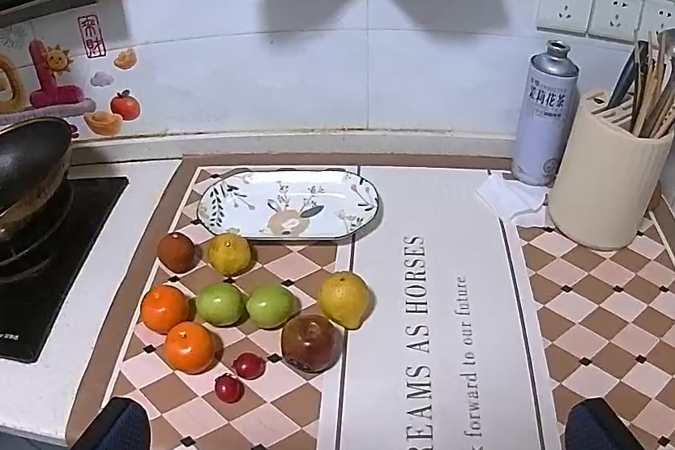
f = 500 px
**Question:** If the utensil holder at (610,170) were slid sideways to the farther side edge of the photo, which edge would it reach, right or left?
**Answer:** Left.

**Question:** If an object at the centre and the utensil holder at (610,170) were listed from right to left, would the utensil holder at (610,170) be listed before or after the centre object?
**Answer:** Before.

